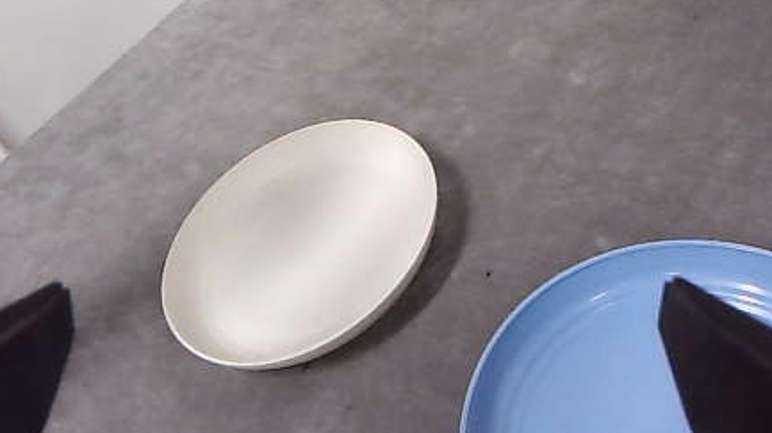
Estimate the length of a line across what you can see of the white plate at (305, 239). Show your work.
Actual size ≈ 19.7 cm
Edge pixels: (194, 352), (409, 138)
Apparent size = √((409 - 194)² + (352 - 138)²) = 303 px
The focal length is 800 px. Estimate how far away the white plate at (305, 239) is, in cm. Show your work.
Depth = focal length · actual size / apparent size = 800 · 19.7 / 303 = 52.0 cm
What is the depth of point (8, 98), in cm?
133.5
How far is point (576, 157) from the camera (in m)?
0.512
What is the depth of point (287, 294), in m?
0.523
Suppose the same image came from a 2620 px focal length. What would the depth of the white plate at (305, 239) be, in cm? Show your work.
Depth = focal length · actual size / apparent size = 2620 · 19.7 / 303 = 170.3 cm
